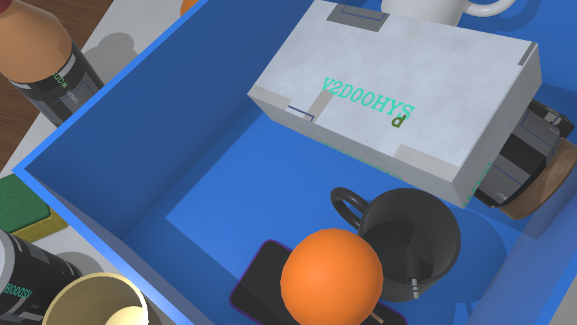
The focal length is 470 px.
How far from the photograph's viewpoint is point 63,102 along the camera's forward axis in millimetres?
436

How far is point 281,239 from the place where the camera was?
0.442 m

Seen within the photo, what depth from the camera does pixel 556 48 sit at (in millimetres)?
447

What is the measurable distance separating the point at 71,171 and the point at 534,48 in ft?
1.011

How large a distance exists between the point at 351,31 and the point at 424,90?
0.082m

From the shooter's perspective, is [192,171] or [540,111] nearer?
[540,111]

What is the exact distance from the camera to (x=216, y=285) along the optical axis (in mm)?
427

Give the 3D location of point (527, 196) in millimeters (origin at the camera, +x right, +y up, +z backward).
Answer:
(166, -24, -329)

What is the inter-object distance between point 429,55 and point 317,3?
0.116 meters

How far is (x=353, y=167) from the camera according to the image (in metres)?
0.469

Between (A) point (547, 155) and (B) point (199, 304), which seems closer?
(A) point (547, 155)

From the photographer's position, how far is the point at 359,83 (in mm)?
313

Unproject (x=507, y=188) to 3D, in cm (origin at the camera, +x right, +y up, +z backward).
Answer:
(15.3, -1.8, -33.1)

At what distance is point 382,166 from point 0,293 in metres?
0.269

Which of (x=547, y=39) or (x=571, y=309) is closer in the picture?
(x=571, y=309)

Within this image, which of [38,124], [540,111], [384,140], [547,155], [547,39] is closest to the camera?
[384,140]

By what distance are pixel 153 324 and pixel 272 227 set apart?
136 mm

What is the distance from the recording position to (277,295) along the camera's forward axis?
412 mm

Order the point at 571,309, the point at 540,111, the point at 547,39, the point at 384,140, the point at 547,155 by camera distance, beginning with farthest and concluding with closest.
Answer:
the point at 547,39 → the point at 571,309 → the point at 540,111 → the point at 547,155 → the point at 384,140

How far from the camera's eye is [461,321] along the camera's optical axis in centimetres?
40.3

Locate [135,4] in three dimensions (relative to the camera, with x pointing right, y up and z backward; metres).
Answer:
(-0.187, 0.194, -0.579)

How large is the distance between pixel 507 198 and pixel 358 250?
0.383ft

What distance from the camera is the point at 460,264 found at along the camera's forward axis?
16.68 inches
